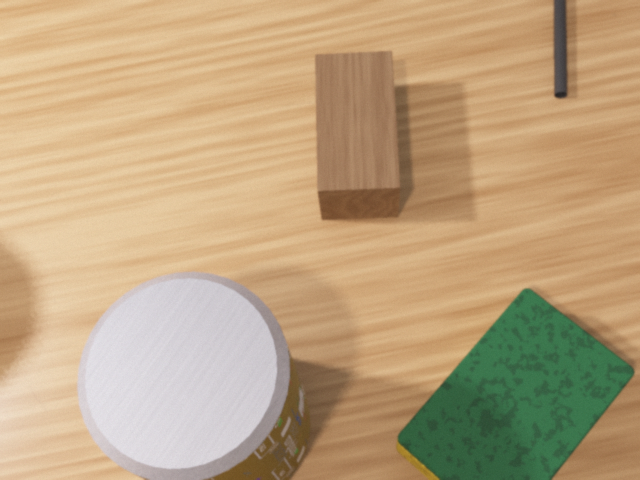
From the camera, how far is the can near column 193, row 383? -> ~29.2cm
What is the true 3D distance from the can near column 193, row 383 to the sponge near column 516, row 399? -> ~14.5cm
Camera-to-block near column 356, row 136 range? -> ~41.0cm
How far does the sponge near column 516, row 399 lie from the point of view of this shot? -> ~36.3cm
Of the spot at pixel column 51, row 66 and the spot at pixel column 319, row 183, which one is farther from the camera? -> the spot at pixel column 51, row 66
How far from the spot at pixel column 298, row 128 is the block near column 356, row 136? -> ~5.2cm
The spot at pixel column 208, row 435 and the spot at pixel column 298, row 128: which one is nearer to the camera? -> the spot at pixel column 208, row 435
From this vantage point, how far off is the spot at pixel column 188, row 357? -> ~29.6cm
